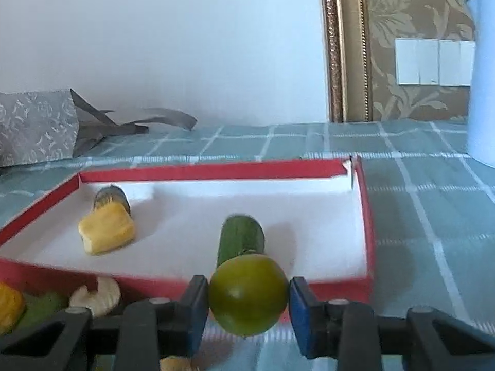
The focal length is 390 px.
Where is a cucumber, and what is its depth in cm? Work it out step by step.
Location: (240, 234)
Edges: (219, 242), (261, 229)
Size in pixels = √((261 − 219)² + (242 − 229)²) = 44 px
Actual size ≈ 3.2 cm
Depth = focal length × actual size / size in pixels = 390 × 3.2 / 44 = 28.4 cm
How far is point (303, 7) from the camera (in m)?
0.735
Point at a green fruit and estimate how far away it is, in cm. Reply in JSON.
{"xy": [249, 286], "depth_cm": 13.1}
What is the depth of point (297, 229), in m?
0.324
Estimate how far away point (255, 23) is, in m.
0.763
